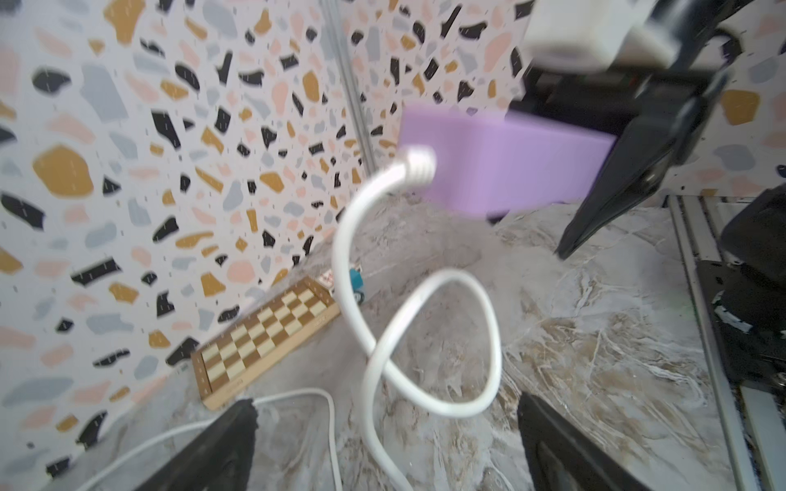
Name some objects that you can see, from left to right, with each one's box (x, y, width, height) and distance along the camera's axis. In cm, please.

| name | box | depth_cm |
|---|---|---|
| wooden chessboard | [191, 277, 149, 133] | 43.7 |
| small blue toy | [350, 268, 15, 37] | 55.4 |

